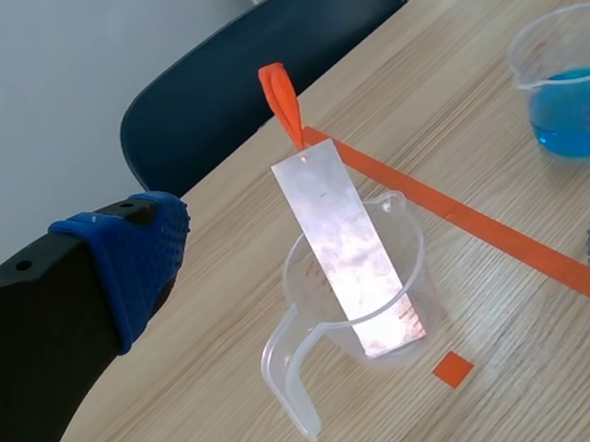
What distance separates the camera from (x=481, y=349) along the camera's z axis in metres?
0.317

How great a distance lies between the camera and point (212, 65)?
2.223 ft

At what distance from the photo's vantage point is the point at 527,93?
34.9cm

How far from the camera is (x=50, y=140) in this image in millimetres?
1173

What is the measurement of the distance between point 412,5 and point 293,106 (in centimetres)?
42.6

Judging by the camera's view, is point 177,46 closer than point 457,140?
No

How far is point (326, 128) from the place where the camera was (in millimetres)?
560

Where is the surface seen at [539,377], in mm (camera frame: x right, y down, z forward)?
(148, 95, 288)

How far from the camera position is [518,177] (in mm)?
391

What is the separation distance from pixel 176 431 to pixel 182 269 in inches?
6.60

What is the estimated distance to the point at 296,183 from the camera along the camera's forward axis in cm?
33.0

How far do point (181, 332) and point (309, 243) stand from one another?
0.611ft

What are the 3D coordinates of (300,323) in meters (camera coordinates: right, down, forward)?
(0.004, 0.060, 0.295)

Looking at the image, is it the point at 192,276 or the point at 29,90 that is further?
the point at 29,90

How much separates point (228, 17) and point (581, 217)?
161.4 cm

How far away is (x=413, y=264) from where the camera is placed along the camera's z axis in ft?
1.025

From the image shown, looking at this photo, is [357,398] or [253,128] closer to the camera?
[357,398]

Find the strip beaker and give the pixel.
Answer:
[363,313]
